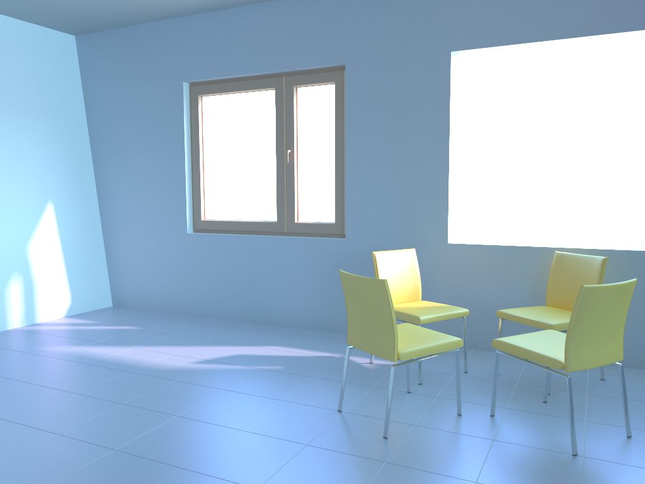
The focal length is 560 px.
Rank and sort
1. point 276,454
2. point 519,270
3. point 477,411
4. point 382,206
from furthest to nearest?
point 382,206 > point 519,270 > point 477,411 > point 276,454

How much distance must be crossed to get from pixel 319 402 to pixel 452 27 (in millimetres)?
2514

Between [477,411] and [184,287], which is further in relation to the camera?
[184,287]

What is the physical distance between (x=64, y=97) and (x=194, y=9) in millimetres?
1511

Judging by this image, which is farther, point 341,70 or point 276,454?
point 341,70

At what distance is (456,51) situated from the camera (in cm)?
366

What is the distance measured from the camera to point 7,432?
252 cm

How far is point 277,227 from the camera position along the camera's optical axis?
4.43m

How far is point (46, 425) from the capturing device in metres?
2.59

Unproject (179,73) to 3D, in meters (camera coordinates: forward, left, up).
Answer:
(4.66, 1.19, 1.41)

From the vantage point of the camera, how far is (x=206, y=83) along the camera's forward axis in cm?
464

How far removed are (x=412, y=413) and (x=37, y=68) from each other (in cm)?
422

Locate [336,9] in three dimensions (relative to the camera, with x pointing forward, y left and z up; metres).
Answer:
(4.00, -0.10, 1.67)

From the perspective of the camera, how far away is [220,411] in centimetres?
274

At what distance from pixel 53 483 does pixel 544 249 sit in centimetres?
293

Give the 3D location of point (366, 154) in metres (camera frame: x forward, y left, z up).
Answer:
(3.99, -0.31, 0.62)

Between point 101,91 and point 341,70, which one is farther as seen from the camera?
point 101,91

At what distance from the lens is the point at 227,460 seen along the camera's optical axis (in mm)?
2240

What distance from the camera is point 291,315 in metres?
4.39

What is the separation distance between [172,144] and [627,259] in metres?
3.53

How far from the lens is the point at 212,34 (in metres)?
4.48

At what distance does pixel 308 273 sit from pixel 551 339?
2054 mm

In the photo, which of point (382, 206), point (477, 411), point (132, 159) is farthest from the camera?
point (132, 159)
